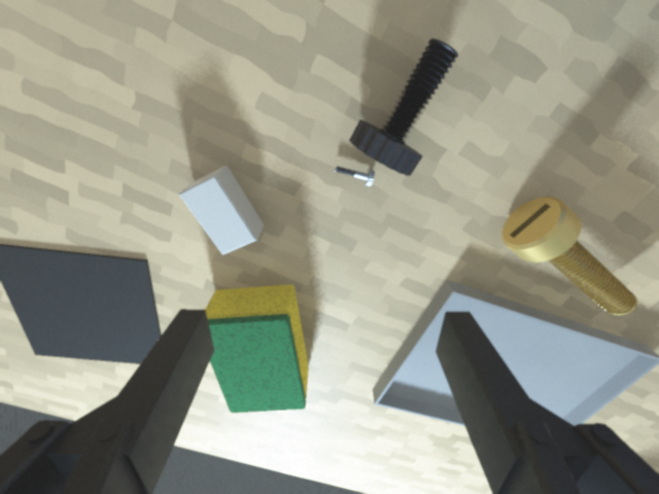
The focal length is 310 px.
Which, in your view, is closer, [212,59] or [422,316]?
[212,59]

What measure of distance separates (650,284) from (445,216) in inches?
6.79

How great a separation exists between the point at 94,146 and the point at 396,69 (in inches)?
7.10

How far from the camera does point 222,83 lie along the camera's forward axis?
16.7 centimetres

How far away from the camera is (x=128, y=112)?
174 mm

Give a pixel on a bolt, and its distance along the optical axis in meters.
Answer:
(357,174), 0.184 meters

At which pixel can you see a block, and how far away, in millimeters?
(222,210), 177 millimeters

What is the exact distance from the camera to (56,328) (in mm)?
250

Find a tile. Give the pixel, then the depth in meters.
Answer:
(81,303), 0.237 meters

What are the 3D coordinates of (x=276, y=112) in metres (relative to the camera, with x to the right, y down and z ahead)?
(-0.030, -0.076, 0.174)

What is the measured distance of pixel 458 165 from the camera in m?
0.188

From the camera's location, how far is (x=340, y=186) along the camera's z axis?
0.640 ft

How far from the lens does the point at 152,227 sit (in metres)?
0.209

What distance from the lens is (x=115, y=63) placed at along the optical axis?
163 mm

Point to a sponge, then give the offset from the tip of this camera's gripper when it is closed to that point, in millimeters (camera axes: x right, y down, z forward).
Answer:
[258, 348], offset (-46, 38, 96)

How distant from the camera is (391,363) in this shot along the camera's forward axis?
268mm

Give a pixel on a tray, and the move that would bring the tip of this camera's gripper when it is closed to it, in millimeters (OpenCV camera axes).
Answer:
(527,349), offset (168, 55, 146)

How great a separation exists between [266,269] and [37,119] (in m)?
0.158

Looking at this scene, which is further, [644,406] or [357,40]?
[644,406]

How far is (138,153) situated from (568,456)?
0.750 feet

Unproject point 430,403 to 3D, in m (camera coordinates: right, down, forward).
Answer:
(0.097, 0.150, 0.295)

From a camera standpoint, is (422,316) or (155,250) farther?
(422,316)
